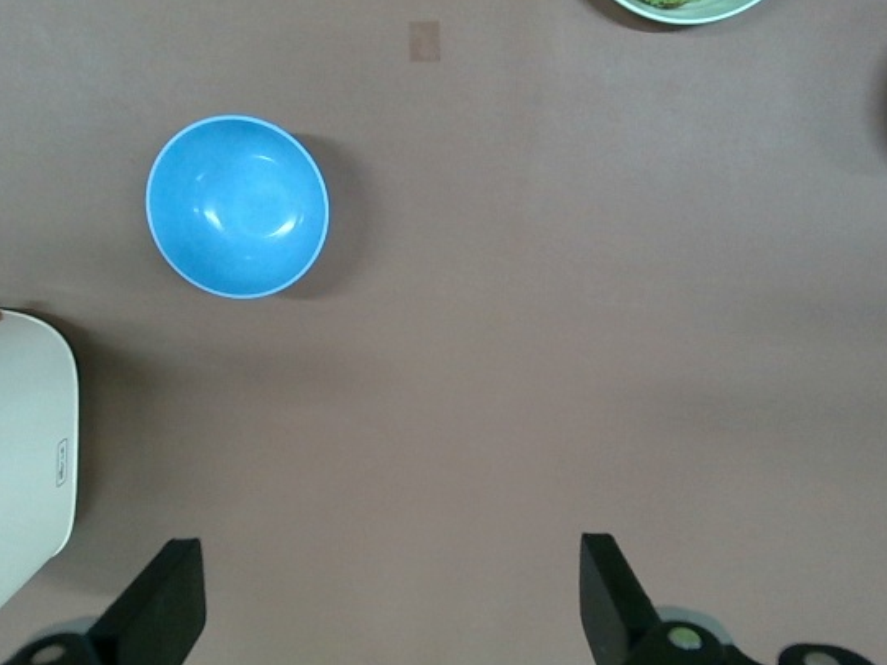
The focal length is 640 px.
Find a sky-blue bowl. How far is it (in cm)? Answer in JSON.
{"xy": [235, 189], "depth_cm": 50.9}
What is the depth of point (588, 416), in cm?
56.7
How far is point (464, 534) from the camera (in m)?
0.591
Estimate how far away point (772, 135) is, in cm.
51.8
